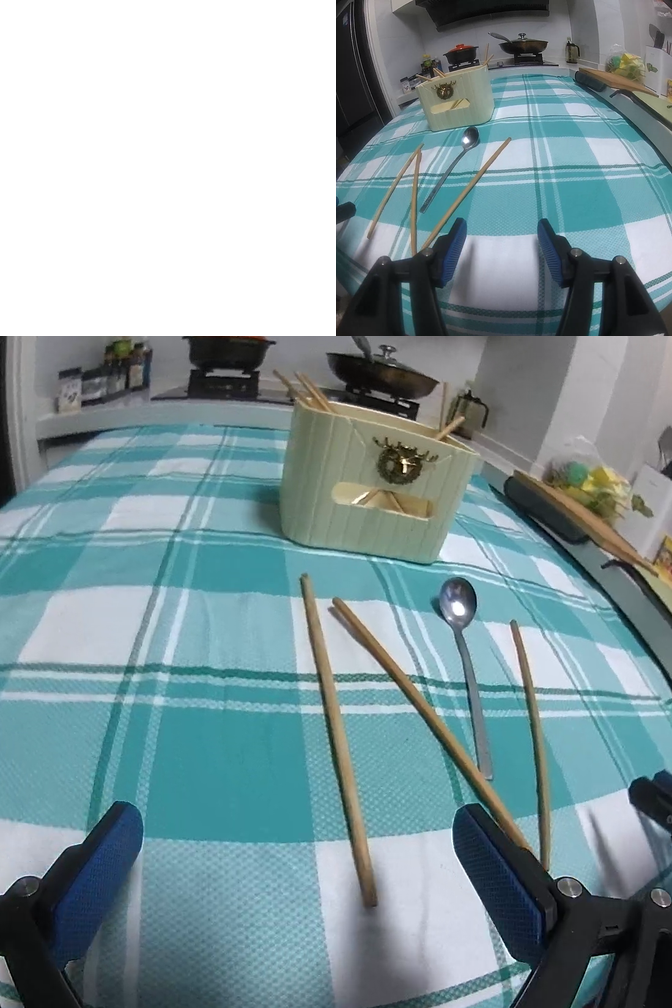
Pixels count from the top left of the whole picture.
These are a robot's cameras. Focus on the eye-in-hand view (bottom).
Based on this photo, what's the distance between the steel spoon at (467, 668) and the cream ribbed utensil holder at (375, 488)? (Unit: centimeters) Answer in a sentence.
distance from the steel spoon at (467, 668) to the cream ribbed utensil holder at (375, 488) is roughly 16.6 cm
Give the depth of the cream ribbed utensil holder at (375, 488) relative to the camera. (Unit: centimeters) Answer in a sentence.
The cream ribbed utensil holder at (375, 488) lies at roughly 29.2 cm from the camera.
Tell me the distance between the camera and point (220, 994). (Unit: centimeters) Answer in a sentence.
The camera is separated from point (220, 994) by 9.3 cm.
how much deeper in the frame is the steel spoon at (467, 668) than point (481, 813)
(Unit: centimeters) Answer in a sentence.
The steel spoon at (467, 668) sits deeper in the scene than point (481, 813), by 15.6 cm.
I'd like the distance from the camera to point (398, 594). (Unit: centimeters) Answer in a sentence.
Point (398, 594) sits 30.3 cm from the camera.
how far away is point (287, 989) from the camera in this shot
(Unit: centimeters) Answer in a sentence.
The camera depth at point (287, 989) is 10.1 cm.
